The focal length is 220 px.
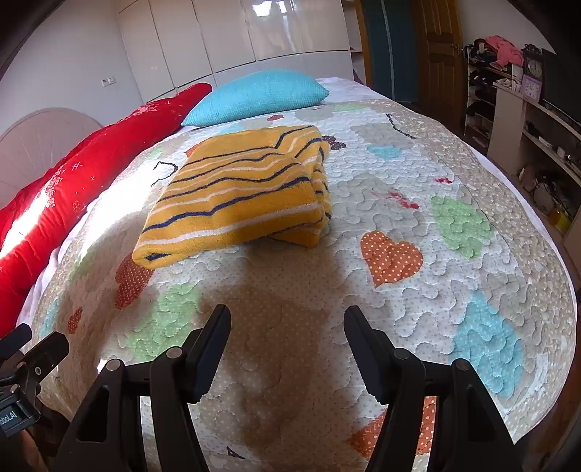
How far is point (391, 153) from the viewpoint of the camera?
0.973 feet

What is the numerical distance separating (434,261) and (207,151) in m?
0.33

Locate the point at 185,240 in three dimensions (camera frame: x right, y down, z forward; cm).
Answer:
(-9.0, -0.9, 18.4)

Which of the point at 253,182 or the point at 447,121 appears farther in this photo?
the point at 447,121

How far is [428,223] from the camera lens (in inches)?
7.64

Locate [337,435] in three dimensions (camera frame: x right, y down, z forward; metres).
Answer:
(0.032, 0.118, 0.104)

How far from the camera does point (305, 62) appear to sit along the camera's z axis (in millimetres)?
1477

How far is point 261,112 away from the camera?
0.55 metres

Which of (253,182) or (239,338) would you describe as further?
(253,182)

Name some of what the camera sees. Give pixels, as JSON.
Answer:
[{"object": "wooden door", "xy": [439, 57]}]

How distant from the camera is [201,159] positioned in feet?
0.91

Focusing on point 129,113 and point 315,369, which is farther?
point 129,113

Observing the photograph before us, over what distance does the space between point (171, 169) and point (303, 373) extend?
50.5 centimetres

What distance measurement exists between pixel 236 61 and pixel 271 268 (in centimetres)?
220.1

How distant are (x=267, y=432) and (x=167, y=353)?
0.315 feet

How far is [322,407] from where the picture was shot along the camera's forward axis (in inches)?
4.62

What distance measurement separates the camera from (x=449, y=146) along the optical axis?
284 millimetres

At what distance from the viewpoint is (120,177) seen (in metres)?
0.52
